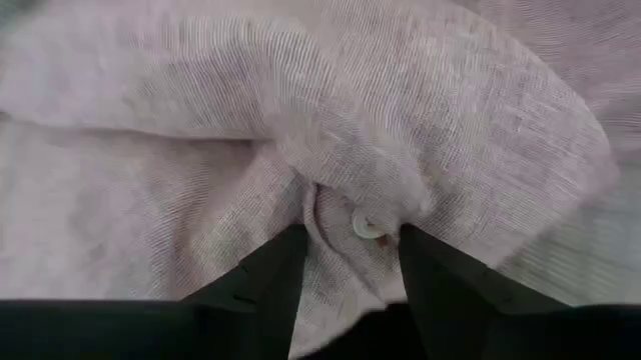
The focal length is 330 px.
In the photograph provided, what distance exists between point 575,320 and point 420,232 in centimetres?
5.6

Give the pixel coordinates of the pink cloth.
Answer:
(299, 110)

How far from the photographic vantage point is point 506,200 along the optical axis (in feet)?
0.373

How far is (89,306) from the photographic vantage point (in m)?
0.035

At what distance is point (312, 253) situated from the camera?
0.374ft

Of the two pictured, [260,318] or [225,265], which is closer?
[260,318]

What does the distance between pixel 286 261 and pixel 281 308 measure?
12 millimetres

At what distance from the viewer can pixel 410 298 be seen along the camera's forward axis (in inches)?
3.79

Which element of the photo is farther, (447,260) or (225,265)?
(225,265)

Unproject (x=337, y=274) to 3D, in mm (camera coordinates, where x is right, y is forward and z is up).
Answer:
(5, 114, -32)

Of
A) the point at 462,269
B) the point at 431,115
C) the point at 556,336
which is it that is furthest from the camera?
the point at 431,115

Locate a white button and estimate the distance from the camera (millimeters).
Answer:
(366,225), 113 millimeters

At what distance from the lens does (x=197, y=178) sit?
0.425ft

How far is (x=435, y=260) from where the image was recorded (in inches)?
3.08

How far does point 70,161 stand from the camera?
0.139 m

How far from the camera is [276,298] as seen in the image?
62 millimetres

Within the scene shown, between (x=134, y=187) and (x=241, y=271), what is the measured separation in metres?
0.086

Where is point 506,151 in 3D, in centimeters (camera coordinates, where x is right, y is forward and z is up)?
(6.4, 11.3, 1.1)

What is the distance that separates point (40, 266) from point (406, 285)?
14.6cm
